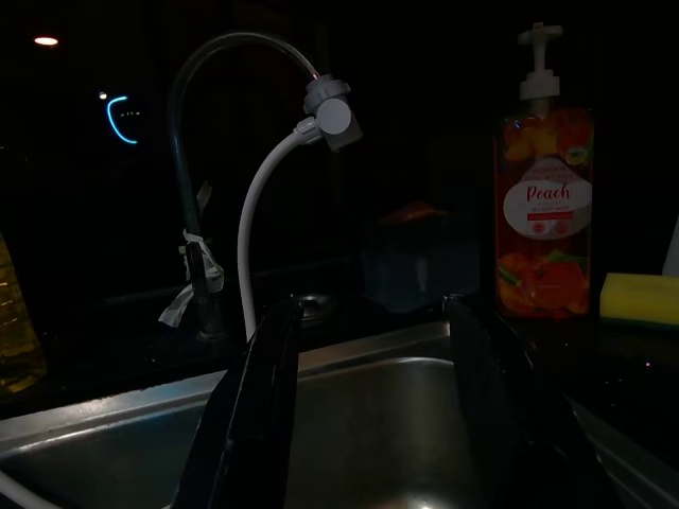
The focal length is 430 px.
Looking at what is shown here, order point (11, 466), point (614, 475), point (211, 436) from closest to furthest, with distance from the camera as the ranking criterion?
point (211, 436) → point (614, 475) → point (11, 466)

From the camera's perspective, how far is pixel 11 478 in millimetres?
378

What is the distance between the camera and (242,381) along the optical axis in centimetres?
7.4

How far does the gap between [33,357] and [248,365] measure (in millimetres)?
483

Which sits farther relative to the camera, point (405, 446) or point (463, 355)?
point (405, 446)

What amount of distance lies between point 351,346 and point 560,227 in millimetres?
253

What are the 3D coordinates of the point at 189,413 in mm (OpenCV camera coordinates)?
(-153, 169, 435)

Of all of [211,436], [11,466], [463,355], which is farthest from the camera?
[11,466]

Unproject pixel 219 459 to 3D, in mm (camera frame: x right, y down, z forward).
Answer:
(-18, 31, 62)

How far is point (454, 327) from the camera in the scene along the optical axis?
4.02 inches

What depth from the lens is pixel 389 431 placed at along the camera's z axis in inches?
18.98

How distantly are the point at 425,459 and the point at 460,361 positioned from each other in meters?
0.442

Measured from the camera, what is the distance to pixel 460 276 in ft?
1.762

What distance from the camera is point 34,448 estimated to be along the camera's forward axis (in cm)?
39.9

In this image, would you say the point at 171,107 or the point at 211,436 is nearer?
the point at 211,436

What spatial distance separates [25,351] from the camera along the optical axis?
0.438 m

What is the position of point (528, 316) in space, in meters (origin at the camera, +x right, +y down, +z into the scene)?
(0.204, 0.075, 0.459)

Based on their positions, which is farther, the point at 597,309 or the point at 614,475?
the point at 597,309

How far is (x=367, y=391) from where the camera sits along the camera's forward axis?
47.2 cm

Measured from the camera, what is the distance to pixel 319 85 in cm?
38.3

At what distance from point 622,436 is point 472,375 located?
284 millimetres

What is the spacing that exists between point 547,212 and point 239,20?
393 mm

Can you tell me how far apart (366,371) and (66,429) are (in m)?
0.301
